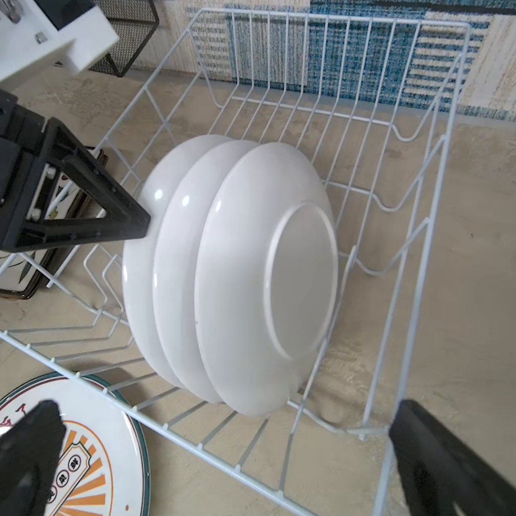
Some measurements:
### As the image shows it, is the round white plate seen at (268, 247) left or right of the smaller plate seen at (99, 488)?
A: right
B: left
A

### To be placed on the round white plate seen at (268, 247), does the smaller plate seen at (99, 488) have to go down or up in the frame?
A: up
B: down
A

